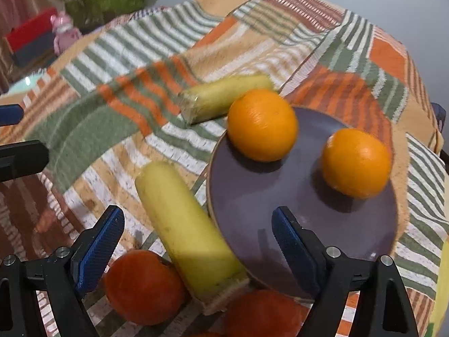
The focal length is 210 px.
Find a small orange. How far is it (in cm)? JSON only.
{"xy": [262, 122], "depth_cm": 15.3}
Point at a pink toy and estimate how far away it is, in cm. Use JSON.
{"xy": [67, 33], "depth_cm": 62.6}
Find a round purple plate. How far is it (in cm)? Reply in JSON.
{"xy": [245, 189], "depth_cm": 16.6}
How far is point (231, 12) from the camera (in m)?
0.34
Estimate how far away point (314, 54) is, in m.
0.28
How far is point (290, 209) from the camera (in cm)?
15.7
